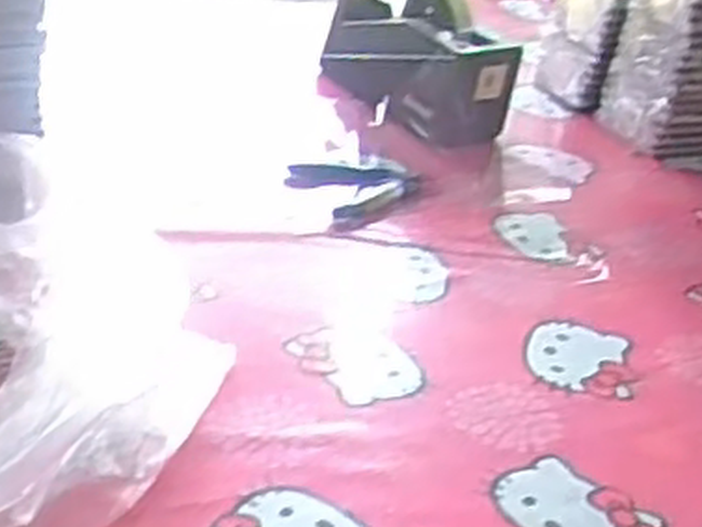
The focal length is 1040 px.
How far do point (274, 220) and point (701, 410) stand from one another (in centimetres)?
32.6

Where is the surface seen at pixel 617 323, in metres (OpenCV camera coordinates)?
(0.184, 0.043, 0.769)

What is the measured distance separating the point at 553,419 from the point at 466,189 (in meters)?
0.32

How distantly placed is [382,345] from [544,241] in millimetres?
224

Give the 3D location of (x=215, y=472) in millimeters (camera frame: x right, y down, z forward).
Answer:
(-73, 113, 558)

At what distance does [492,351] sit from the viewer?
0.71 meters

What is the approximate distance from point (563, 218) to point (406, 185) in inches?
5.34

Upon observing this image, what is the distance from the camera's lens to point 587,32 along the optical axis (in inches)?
43.81

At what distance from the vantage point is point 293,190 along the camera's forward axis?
2.855 ft

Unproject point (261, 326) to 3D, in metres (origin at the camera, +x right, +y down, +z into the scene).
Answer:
(-0.059, 0.042, 0.688)

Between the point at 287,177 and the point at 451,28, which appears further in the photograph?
the point at 451,28

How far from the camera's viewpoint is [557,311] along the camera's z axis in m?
0.77

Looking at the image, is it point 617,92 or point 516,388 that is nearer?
point 516,388

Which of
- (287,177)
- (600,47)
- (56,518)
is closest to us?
(56,518)

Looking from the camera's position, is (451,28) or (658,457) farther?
(451,28)

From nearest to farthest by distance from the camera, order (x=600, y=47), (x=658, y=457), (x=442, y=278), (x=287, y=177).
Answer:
1. (x=658, y=457)
2. (x=442, y=278)
3. (x=287, y=177)
4. (x=600, y=47)

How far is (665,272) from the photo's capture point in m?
0.84

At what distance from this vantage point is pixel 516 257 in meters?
0.83

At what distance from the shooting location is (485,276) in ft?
2.63

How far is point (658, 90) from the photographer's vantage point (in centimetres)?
102.6

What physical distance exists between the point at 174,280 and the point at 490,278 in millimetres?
244

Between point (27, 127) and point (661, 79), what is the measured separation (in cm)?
59.6

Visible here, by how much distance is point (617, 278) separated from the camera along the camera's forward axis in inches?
32.40
